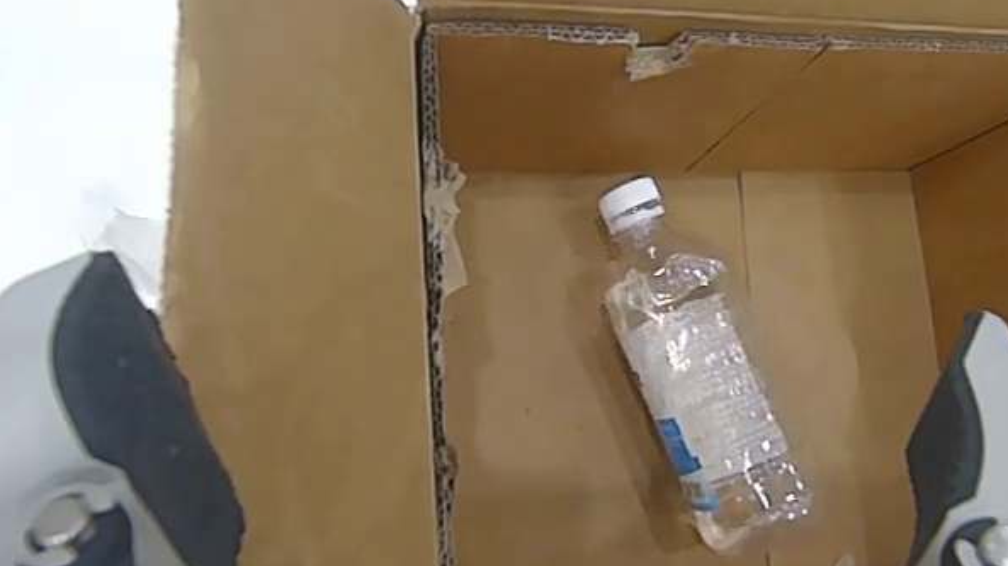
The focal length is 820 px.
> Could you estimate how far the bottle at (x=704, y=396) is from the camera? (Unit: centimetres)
38.2 centimetres
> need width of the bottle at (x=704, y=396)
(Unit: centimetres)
5.8 centimetres
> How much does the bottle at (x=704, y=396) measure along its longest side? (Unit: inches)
7.1 inches
